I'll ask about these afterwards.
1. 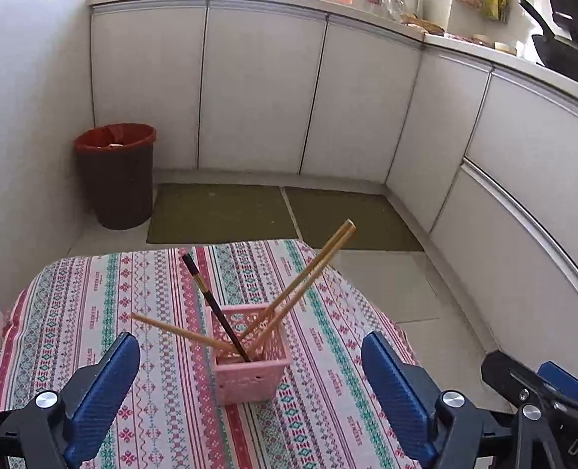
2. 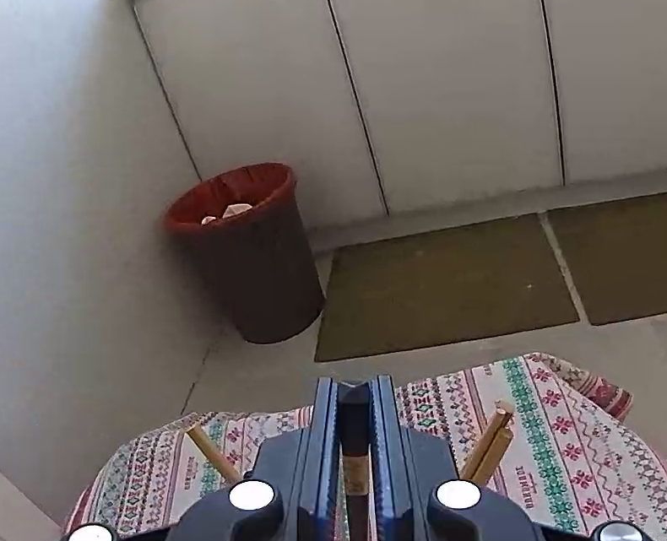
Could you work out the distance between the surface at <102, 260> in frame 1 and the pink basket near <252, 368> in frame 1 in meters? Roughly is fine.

roughly 0.34 m

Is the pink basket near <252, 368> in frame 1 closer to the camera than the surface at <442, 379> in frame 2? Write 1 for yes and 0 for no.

1

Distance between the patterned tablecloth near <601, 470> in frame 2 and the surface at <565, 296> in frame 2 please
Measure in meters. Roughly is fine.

roughly 0.59 m

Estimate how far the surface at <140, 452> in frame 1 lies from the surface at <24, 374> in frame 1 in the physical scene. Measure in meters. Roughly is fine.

roughly 0.19 m

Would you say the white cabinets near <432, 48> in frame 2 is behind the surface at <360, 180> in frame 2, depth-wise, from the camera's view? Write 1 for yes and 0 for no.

0

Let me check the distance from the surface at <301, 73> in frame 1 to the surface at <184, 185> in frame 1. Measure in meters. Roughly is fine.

roughly 0.63 m

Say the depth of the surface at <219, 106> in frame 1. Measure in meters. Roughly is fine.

roughly 1.01 m

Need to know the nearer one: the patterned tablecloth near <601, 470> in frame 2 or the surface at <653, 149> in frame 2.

the patterned tablecloth near <601, 470> in frame 2

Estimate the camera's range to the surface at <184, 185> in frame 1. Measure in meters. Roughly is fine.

roughly 1.18 m

